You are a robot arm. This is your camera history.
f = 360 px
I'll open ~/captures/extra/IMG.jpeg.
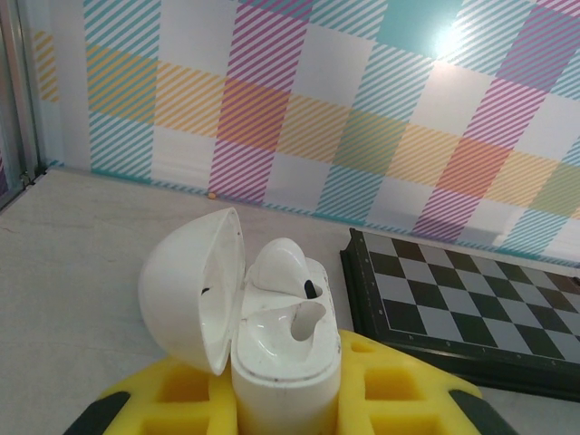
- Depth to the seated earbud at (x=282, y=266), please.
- 0.081 m
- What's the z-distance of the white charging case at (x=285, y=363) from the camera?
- 0.060 m
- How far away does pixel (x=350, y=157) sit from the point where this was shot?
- 0.538 m
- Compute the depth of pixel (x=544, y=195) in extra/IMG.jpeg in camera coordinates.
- 0.586 m
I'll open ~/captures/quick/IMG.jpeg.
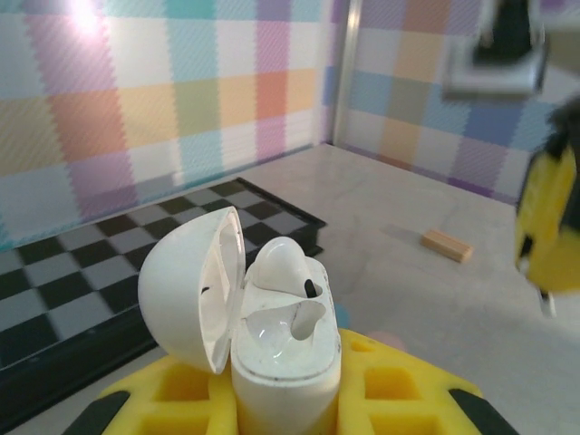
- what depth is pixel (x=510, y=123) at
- 0.641 m
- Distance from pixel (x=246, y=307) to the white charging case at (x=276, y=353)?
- 0.014 m
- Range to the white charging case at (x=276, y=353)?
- 0.061 m
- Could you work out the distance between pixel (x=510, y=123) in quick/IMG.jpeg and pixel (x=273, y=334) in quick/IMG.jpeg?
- 0.733 m
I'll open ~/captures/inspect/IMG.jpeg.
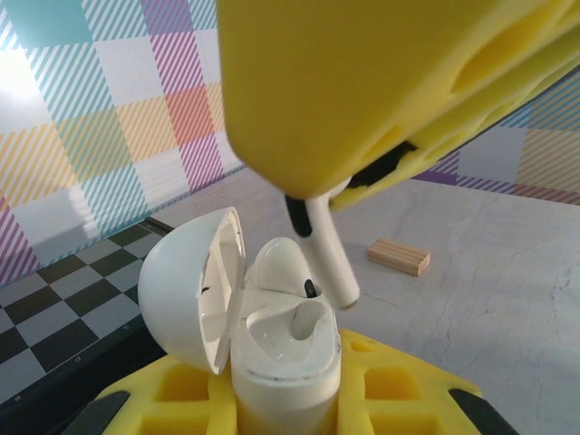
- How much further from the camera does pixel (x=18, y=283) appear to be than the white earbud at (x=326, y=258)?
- 0.311 m
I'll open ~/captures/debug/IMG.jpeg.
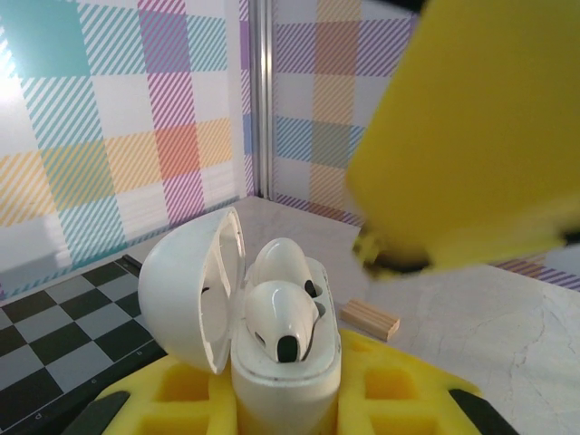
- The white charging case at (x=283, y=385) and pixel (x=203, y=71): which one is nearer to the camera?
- The white charging case at (x=283, y=385)
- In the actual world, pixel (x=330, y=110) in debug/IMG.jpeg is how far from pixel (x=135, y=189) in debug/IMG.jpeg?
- 0.386 m
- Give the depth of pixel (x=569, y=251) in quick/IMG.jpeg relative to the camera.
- 0.145 m
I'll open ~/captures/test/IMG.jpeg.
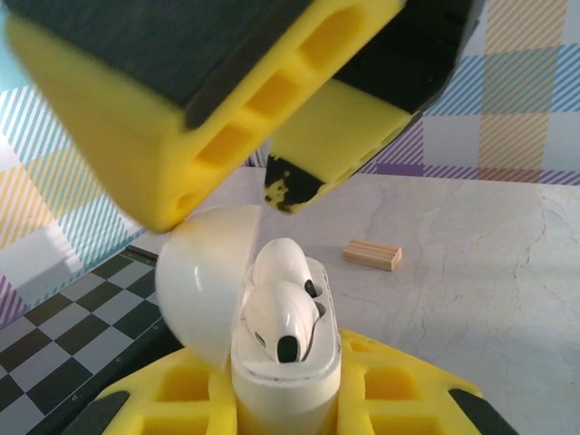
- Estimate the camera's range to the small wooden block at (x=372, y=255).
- 0.397 m
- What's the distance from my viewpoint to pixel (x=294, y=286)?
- 0.066 m
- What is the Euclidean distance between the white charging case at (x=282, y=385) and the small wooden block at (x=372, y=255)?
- 0.357 m
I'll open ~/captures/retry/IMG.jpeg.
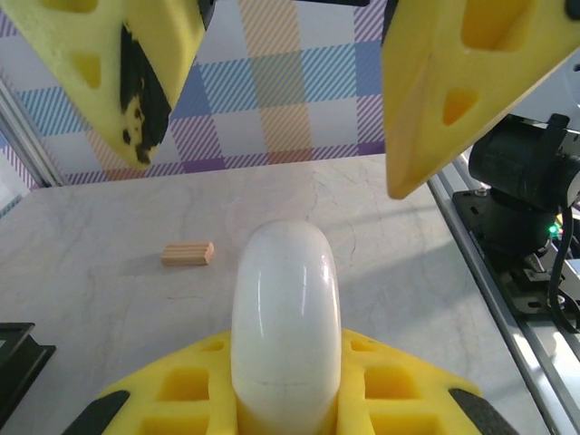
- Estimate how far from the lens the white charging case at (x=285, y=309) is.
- 0.060 m
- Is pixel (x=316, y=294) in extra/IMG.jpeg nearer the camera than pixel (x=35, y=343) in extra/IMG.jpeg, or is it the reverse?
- Pixel (x=316, y=294) in extra/IMG.jpeg
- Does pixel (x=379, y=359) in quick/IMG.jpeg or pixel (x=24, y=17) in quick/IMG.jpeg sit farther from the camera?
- Pixel (x=24, y=17) in quick/IMG.jpeg
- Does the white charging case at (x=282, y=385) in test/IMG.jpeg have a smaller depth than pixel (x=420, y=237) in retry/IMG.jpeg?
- Yes
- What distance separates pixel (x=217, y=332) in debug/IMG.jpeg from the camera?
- 0.066 m
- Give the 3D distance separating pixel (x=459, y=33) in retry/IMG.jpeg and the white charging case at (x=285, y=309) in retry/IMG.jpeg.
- 0.051 m
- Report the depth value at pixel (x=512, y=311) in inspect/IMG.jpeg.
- 0.314 m
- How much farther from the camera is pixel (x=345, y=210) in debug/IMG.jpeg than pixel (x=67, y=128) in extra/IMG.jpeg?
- 0.240 m
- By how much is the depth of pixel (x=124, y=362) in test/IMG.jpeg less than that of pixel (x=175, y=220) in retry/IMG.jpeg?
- 0.231 m
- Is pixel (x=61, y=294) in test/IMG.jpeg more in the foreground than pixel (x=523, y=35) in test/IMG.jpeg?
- Yes
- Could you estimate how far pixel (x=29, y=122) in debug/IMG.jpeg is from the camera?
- 0.446 m
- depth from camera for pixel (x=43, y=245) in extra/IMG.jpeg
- 0.374 m
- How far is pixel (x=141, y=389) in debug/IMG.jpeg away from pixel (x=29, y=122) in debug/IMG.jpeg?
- 0.509 m
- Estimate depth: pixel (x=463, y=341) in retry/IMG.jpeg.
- 0.309 m
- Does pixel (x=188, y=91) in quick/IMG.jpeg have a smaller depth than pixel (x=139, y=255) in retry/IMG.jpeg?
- No
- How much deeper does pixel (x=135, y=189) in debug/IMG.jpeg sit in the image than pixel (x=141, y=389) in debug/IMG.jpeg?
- 0.526 m
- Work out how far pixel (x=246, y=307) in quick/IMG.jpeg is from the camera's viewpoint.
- 0.073 m
